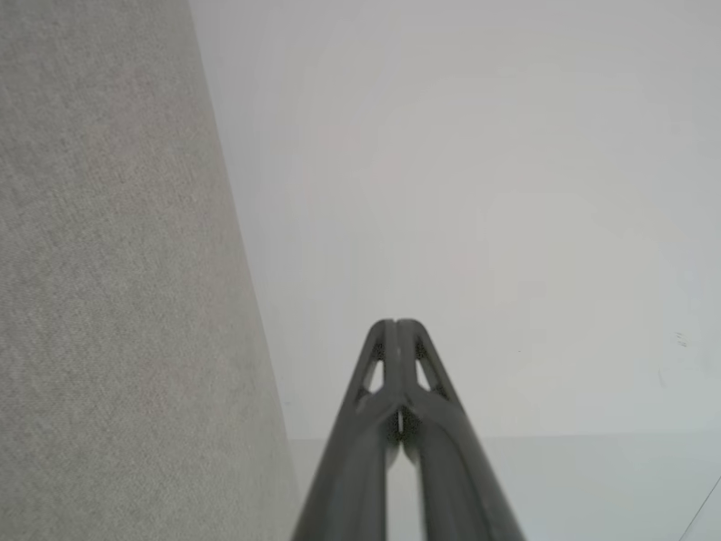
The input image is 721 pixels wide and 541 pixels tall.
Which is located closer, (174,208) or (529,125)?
(174,208)

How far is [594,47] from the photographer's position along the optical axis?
46.0 cm

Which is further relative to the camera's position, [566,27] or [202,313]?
[566,27]

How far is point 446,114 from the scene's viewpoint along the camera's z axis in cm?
51.4

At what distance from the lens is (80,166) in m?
0.204

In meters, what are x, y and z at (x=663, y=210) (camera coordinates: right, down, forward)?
(0.369, -0.074, 0.511)

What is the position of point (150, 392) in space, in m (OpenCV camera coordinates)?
(-0.114, 0.067, 0.247)

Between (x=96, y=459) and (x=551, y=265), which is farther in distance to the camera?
(x=551, y=265)

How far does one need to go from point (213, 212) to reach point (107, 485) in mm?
208

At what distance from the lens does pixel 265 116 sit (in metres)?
0.545

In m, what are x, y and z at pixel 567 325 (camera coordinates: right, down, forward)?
(0.298, 0.080, 0.611)

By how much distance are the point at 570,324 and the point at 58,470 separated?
60.3cm

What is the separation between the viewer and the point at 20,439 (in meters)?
0.164

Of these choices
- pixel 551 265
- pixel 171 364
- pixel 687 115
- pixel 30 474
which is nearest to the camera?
pixel 30 474

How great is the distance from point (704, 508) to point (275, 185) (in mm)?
1016

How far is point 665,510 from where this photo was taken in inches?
31.58

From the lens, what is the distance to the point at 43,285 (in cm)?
17.9

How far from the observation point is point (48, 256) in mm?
183

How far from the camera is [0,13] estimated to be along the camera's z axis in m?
0.167

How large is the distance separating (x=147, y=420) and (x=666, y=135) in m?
0.562

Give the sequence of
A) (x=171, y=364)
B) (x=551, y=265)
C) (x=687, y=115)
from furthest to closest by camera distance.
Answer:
(x=551, y=265) → (x=687, y=115) → (x=171, y=364)

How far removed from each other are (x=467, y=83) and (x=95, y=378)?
0.456 m

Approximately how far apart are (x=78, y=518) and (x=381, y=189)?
1.474 feet
